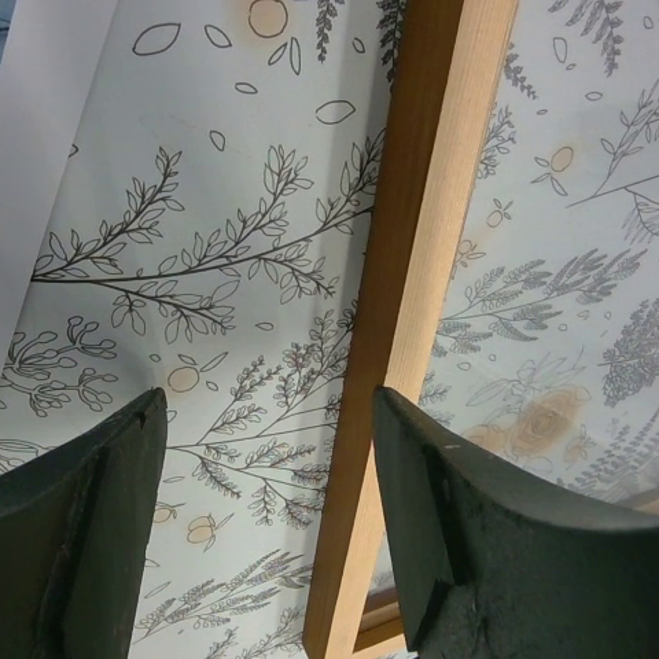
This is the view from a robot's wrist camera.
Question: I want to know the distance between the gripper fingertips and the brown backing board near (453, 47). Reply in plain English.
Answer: It's 9.6 centimeters.

